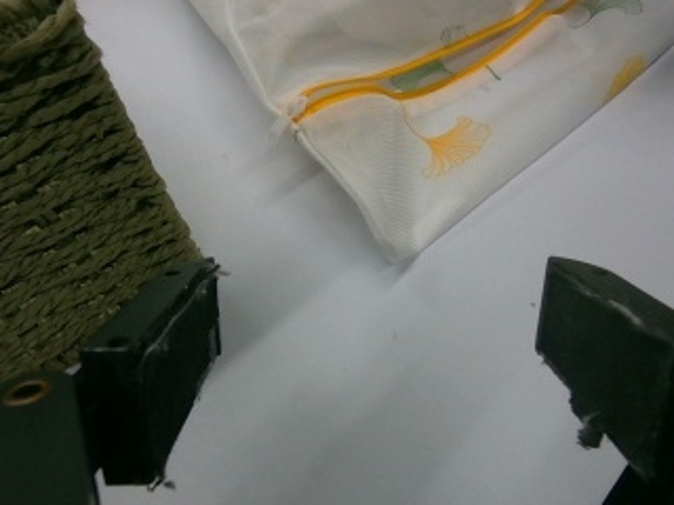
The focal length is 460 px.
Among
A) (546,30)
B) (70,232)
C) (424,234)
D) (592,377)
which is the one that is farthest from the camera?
(546,30)

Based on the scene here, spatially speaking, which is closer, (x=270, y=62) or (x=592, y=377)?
(x=592, y=377)

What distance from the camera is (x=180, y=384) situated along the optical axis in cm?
7.9

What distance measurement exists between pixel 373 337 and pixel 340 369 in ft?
0.061

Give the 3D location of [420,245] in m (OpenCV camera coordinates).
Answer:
(0.037, -0.003, 0.203)

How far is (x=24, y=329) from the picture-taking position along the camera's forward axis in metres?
0.147

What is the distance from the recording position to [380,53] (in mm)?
249

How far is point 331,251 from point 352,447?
0.083 meters

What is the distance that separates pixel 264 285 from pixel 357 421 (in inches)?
2.68

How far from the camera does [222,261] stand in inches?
7.91

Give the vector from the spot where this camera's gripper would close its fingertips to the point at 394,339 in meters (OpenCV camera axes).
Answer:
(0.011, 0.027, 0.065)

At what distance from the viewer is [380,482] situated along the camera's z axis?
148 millimetres

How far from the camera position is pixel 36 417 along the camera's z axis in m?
0.059

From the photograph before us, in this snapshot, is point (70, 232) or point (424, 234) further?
point (424, 234)

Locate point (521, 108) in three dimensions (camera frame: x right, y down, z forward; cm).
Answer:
(10.5, -8.2, 25.9)

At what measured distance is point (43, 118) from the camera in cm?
11.4

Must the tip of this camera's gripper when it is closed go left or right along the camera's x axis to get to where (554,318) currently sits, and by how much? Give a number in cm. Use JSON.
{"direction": "right", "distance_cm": 3.3}

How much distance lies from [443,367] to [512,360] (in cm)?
2.7

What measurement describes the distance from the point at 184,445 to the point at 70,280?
0.066 m

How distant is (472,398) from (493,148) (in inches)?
5.34

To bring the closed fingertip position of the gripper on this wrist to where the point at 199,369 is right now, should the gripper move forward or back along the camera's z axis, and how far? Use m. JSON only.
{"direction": "back", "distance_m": 0.026}

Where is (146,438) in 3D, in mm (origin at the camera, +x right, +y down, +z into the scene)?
(-28, 28, 68)

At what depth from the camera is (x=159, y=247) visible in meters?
0.168

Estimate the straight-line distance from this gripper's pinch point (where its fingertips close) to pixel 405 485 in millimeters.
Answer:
77

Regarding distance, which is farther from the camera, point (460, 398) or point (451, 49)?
point (451, 49)

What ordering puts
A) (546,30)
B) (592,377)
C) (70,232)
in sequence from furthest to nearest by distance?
(546,30)
(70,232)
(592,377)

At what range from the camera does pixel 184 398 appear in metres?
0.081
